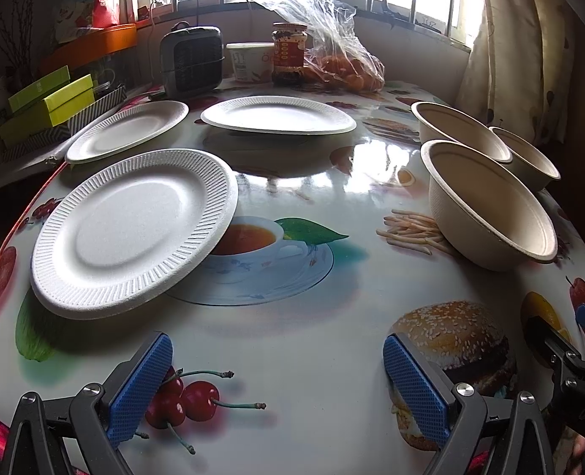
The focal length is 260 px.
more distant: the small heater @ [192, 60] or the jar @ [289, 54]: jar
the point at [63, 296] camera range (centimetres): 10.5
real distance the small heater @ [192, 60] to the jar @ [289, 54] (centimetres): 17.7
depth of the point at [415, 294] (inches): 5.4
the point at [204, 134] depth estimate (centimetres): 26.8
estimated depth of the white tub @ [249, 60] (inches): 17.0
